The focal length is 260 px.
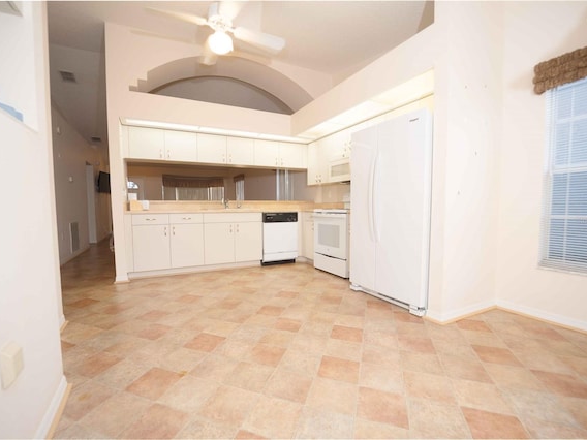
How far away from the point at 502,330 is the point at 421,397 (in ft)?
4.15

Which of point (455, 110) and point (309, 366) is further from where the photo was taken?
point (455, 110)

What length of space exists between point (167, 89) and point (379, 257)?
15.4ft

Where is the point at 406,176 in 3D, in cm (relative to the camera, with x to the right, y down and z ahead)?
(102, -40, 245)

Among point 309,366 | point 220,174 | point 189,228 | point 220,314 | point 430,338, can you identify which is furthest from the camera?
point 220,174

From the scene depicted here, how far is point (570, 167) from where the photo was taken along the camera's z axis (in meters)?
2.23

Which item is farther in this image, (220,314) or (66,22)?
(66,22)

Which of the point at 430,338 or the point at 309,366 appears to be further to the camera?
the point at 430,338

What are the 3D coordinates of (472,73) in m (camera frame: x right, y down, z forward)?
(1.54, -1.26, 2.34)

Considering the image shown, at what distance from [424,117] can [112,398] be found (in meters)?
2.88

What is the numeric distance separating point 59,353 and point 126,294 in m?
1.71

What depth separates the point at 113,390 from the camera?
4.41 feet

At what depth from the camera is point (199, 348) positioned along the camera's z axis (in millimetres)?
1776

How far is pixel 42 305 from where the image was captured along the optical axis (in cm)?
112

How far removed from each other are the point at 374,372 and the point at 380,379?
69 mm

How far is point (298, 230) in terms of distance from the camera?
4.54 meters

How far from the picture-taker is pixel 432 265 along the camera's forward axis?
234cm

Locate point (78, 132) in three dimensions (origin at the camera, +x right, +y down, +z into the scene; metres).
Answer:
(-5.40, -2.18, 6.31)

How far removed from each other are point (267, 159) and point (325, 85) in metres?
1.64

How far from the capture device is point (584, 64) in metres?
2.07

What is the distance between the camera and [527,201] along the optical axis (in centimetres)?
246

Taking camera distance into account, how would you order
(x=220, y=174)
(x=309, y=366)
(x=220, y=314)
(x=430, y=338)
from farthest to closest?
(x=220, y=174), (x=220, y=314), (x=430, y=338), (x=309, y=366)

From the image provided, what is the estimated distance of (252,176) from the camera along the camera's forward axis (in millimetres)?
4960
